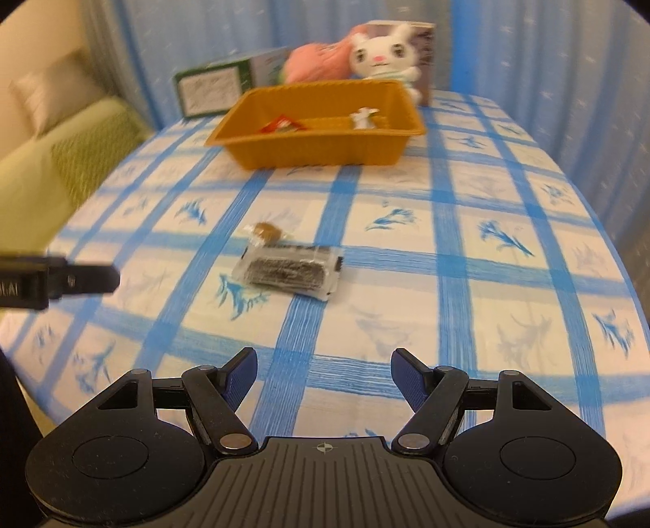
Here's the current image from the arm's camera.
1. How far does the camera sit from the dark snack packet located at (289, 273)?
23.6 centimetres
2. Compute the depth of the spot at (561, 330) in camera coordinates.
19.3 centimetres
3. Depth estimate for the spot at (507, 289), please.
22.7 centimetres
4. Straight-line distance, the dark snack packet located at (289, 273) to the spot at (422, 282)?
10.9 centimetres
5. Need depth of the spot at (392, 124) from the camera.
42.1 centimetres
